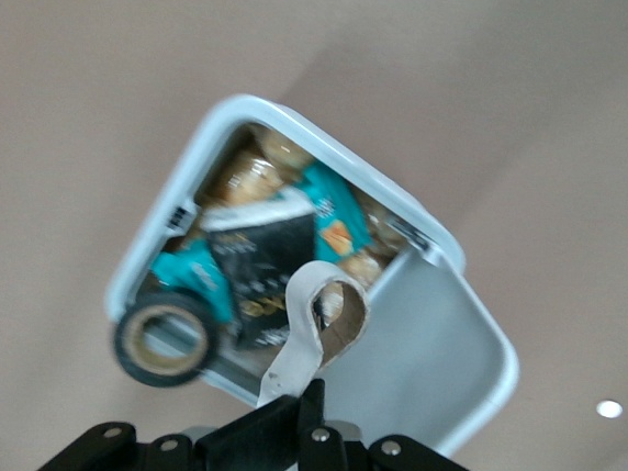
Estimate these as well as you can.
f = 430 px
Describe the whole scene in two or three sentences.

An open, pale blue-grey plastic bin with its lid swung out sits on a plain beige surface, holding teal, black and clear packets that look like wrapped snacks. A roll of black tape rests at one corner of the bin, and a loop of white strip with a brown inside is at the tips of a black gripper at the bottom of the view.

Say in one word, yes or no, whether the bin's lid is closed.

No

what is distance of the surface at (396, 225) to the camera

Looks like 219 mm.

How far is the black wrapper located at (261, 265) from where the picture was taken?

Estimated at 222 mm.

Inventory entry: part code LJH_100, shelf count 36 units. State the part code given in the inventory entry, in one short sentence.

The part code is LJH_100.

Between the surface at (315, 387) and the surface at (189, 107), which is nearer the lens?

The surface at (315, 387), it seems.

